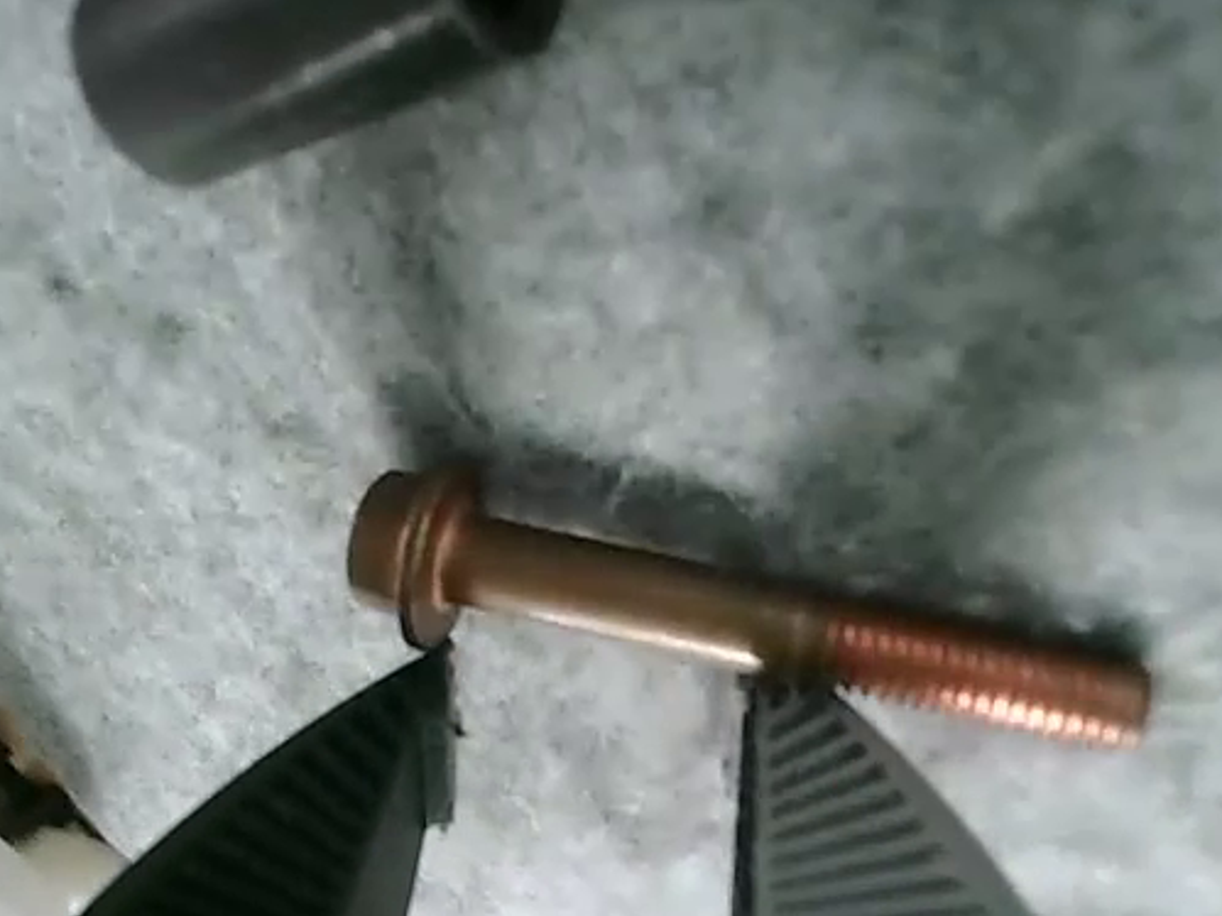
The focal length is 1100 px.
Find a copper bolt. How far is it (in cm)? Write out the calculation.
Location: (682, 601)
Edges: (349, 541), (1117, 654)
Apparent size = sqrt((1117 - 349)^2 + (654 - 541)^2) = 776 px
Actual size ≈ 8.3 cm
Depth = focal length * actual size / apparent size = 1100 * 8.3 / 776 = 11.8 cm
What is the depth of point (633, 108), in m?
0.099
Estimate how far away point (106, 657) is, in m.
0.204
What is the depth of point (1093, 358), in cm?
9.8
